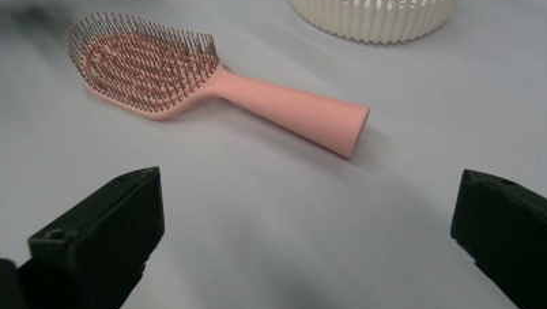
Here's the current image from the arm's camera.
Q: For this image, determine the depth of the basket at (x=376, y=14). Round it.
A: From the viewpoint of this photo, the basket at (x=376, y=14) is 21 centimetres away.
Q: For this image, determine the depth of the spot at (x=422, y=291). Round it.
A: From the viewpoint of this photo, the spot at (x=422, y=291) is 13 centimetres away.
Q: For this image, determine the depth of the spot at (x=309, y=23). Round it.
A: From the viewpoint of this photo, the spot at (x=309, y=23) is 26 centimetres away.
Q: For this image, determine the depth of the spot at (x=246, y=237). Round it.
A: From the viewpoint of this photo, the spot at (x=246, y=237) is 15 centimetres away.
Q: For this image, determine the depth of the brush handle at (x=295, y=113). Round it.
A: From the viewpoint of this photo, the brush handle at (x=295, y=113) is 17 centimetres away.
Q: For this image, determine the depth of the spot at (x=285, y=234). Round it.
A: From the viewpoint of this photo, the spot at (x=285, y=234) is 15 centimetres away.
